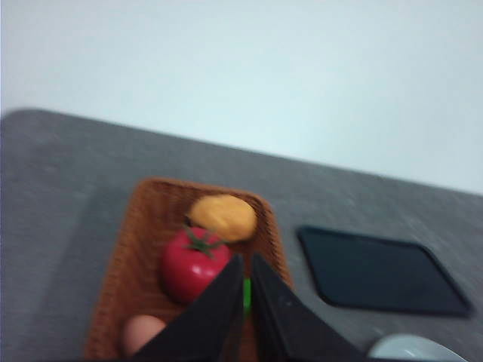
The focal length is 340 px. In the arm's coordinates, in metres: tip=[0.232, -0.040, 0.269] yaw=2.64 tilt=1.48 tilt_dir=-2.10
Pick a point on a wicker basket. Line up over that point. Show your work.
Wicker basket: at (139, 250)
Where the gripper would land: below the picture
Error right in the picture ≈ -0.081 m
Error up in the picture ≈ 0.236 m
Picture right, in the arm's axes = (cos(yaw), sin(yaw)) = (cos(2.64), sin(2.64)) = (-0.877, 0.481)
Picture up, in the arm's axes = (-sin(yaw), cos(yaw)) = (-0.481, -0.877)
Move = error right × picture right + error up × picture up = -0.081 × (-0.877, 0.481) + 0.236 × (-0.481, -0.877) = (-0.042, -0.246) m
New position = tip + move = (0.232, -0.040) + (-0.042, -0.246) = (0.190, -0.286) m
Length of the move = √((-0.042)² + (-0.246)²) = 0.250 m
Already lined up (within 0.02 m)? 0.250 ≥ 0.02, so no
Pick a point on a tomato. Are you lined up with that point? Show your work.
Tomato: at (192, 262)
Where the gripper would land: below the picture
Error right in the picture ≈ -0.017 m
Error up in the picture ≈ 0.190 m
Picture right, in the arm's axes = (cos(yaw), sin(yaw)) = (cos(2.64), sin(2.64)) = (-0.877, 0.481)
Picture up, in the arm's axes = (-sin(yaw), cos(yaw)) = (-0.481, -0.877)
Move = error right × picture right + error up × picture up = -0.017 × (-0.877, 0.481) + 0.190 × (-0.481, -0.877) = (-0.076, -0.175) m
New position = tip + move = (0.232, -0.040) + (-0.076, -0.175) = (0.156, -0.215) m
Length of the move = √((-0.076)² + (-0.175)²) = 0.191 m
Lined up (within 0.02 m)? 0.191 ≥ 0.02, so no
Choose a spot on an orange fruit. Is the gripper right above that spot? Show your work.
Orange fruit: at (223, 216)
Where the gripper would land: below the picture
Error right in the picture ≈ 0.009 m
Error up in the picture ≈ 0.293 m
Picture right, in the arm's axes = (cos(yaw), sin(yaw)) = (cos(2.64), sin(2.64)) = (-0.877, 0.481)
Picture up, in the arm's axes = (-sin(yaw), cos(yaw)) = (-0.481, -0.877)
Move = error right × picture right + error up × picture up = 0.009 × (-0.877, 0.481) + 0.293 × (-0.481, -0.877) = (-0.149, -0.253) m
New position = tip + move = (0.232, -0.040) + (-0.149, -0.253) = (0.083, -0.293) m
Length of the move = √((-0.149)² + (-0.253)²) = 0.294 m
Lined up (within 0.02 m)? 0.294 ≥ 0.02, so no
